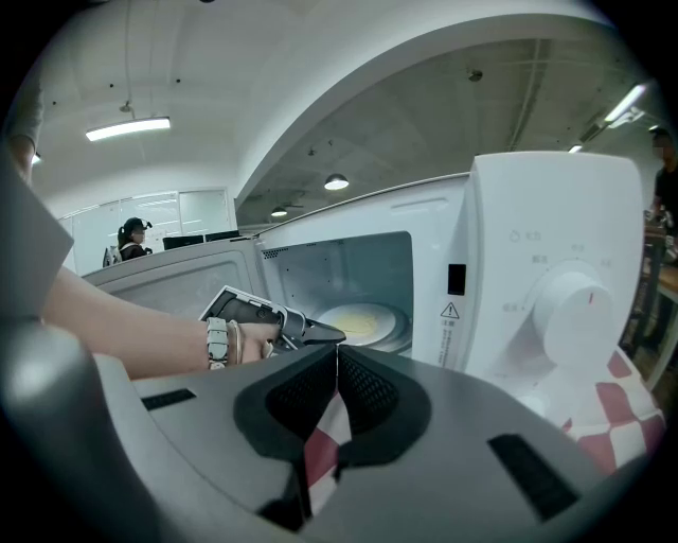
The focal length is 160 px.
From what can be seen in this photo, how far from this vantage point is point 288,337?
151 millimetres

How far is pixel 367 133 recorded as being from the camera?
2671mm

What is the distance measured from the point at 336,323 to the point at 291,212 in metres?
5.835

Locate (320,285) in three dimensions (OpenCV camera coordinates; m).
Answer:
(-0.055, 0.041, 0.437)

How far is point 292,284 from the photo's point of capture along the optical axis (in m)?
0.373

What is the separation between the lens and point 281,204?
531.4cm

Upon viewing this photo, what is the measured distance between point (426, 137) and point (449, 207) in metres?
4.354

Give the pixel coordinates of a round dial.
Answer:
(572,302)

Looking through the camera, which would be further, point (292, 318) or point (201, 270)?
point (201, 270)

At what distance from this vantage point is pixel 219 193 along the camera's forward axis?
2511 mm

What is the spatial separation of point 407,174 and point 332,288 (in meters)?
5.425

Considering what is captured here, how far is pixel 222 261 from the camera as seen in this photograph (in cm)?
24.7

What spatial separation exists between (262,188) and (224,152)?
7.080 ft

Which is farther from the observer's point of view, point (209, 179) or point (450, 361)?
point (209, 179)

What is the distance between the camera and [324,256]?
0.441 metres

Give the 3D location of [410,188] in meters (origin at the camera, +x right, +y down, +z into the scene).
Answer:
(0.050, -0.059, 0.101)

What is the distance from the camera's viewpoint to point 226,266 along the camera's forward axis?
0.832 feet

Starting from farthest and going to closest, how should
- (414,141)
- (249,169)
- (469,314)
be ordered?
(414,141) > (249,169) > (469,314)
